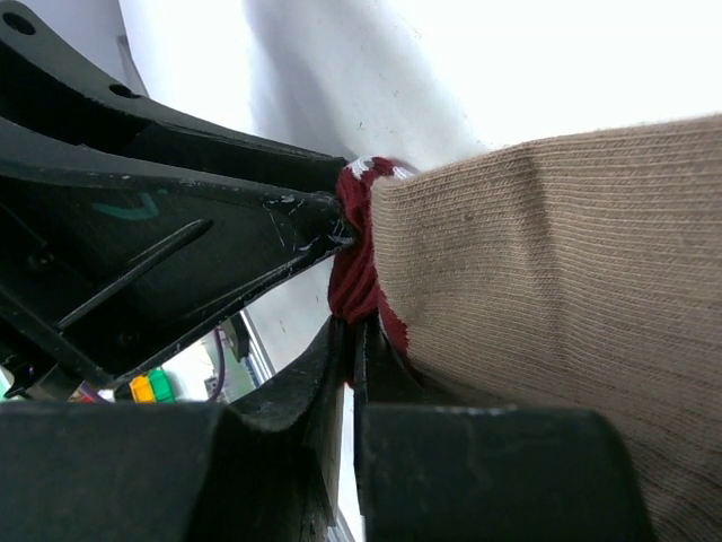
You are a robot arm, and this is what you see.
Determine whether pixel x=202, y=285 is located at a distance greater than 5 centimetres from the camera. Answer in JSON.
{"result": true}
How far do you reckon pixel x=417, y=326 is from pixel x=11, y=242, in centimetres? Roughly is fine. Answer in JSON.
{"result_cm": 10}
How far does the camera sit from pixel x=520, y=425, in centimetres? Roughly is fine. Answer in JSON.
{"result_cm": 3}
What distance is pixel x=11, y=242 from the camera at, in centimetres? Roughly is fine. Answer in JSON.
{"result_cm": 11}
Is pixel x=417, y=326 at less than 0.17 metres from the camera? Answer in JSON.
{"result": true}
